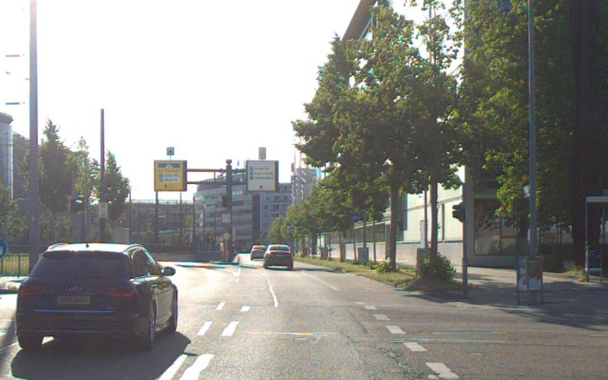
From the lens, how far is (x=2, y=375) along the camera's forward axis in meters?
11.3

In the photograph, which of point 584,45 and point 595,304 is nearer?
point 595,304

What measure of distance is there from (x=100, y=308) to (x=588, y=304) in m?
16.1

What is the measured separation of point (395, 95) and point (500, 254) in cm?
2060

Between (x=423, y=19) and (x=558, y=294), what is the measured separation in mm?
11838

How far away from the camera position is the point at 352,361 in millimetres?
13188

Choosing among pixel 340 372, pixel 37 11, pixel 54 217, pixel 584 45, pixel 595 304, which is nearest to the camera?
pixel 340 372

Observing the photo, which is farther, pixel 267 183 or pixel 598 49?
pixel 267 183

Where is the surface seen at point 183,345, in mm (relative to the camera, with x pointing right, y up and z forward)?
(-1763, -2171, 14867)

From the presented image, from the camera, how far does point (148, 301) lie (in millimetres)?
14021

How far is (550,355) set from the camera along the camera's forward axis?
46.7ft

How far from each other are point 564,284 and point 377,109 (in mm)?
8998

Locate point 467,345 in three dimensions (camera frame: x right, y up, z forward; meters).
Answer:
(2.48, -2.25, 15.41)

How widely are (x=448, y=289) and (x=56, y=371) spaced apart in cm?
2408

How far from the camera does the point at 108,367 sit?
1227cm

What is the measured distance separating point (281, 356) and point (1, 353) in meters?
3.82

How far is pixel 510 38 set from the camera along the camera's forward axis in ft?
168

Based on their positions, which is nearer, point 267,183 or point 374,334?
point 374,334

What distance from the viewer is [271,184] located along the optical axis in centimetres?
7962

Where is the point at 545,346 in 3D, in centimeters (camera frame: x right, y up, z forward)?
(364, -226, 1536)

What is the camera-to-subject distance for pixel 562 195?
50.9 m

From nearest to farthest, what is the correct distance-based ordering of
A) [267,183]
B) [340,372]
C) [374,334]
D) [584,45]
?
[340,372] → [374,334] → [584,45] → [267,183]

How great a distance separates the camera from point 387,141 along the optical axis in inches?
1754
